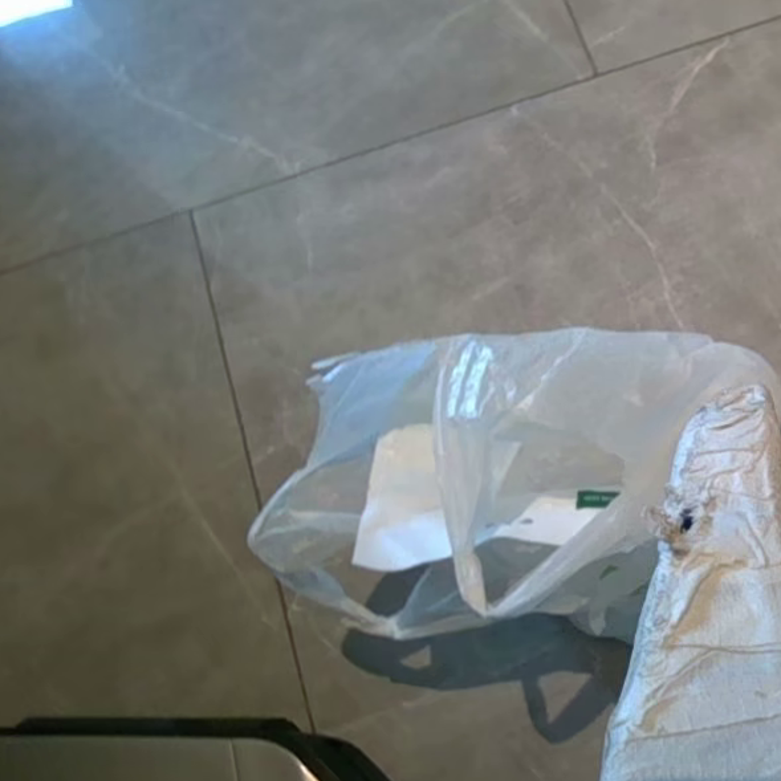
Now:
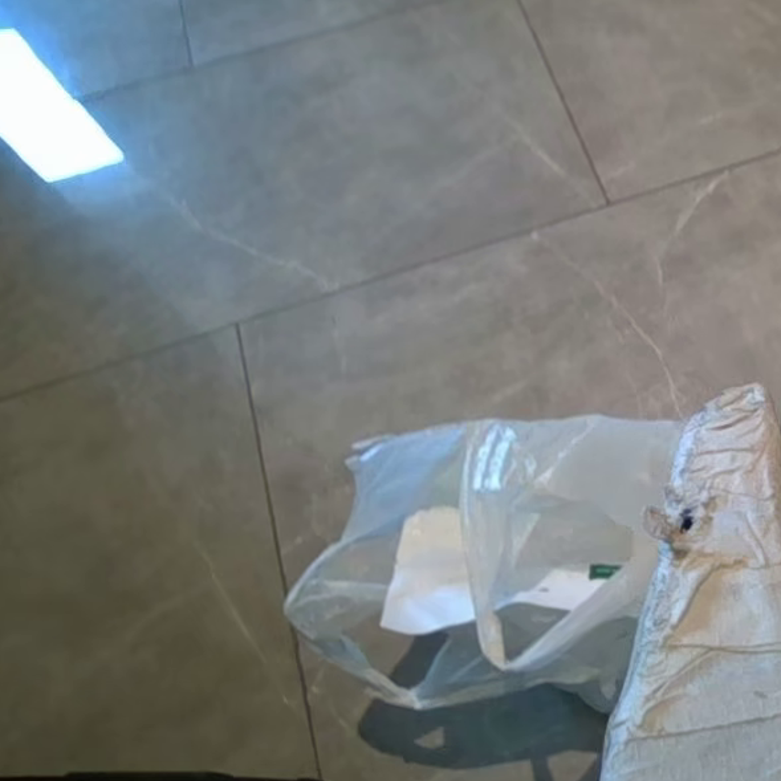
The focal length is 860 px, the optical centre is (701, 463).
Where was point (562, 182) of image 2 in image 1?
[545, 48]
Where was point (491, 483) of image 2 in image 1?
[466, 409]
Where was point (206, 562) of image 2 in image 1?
[173, 473]
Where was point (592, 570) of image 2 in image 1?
[580, 498]
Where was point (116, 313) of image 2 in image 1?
[56, 197]
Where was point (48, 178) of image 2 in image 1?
out of view
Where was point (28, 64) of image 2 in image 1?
out of view
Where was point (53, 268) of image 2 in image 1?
out of view
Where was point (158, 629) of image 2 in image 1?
[127, 543]
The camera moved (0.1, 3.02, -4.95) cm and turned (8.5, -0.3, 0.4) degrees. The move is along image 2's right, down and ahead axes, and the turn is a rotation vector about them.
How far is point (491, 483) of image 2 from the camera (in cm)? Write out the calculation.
Match in image 1: (466, 409)
Lens distortion: small
Without the rotation = (466, 409) rotated by (-8.5, 0.3, -0.4) degrees = (470, 538)
Parallax in y = 538 − 483 = 55 px
Pixels from centre = 538 − 463 = 75 px
Depth = (focal length × move down − pixels from centre × move ahead) ÷ parallax = (860 × 3.02 − 75 × (-4.95)) ÷ 55 = (2597.2 − (-371.25)) ÷ 55 = 2968.45 ÷ 55 = 54.0 cm
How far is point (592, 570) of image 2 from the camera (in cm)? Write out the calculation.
Match in image 1: (580, 498)
Lens distortion: small
Without the rotation = (580, 498) rotated by (-8.5, 0.3, -0.4) degrees = (583, 628)
Parallax in y = 628 − 570 = 58 px
Pixels from centre = 628 − 463 = 165 px
Depth = (focal length × move down − pixels from centre × move ahead) ÷ parallax = (860 × 3.02 − 165 × (-4.95)) ÷ 58 = (2597.2 − (-816.75)) ÷ 58 = 3413.95 ÷ 58 = 58.9 cm
